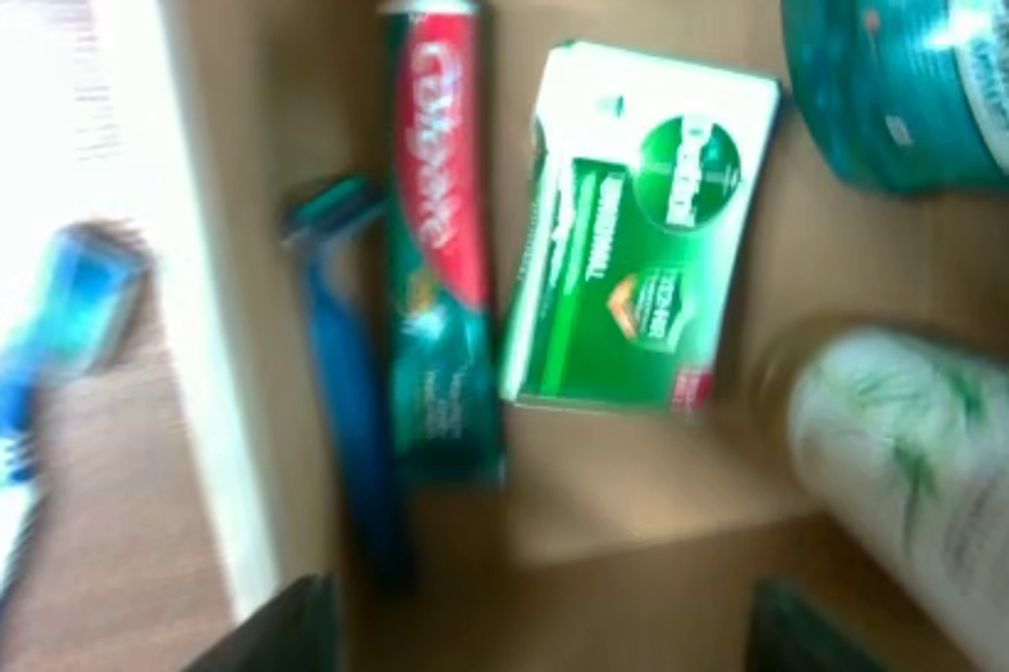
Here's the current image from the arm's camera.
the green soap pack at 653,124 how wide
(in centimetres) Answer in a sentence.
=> The true width of the green soap pack at 653,124 is 5.1 centimetres.
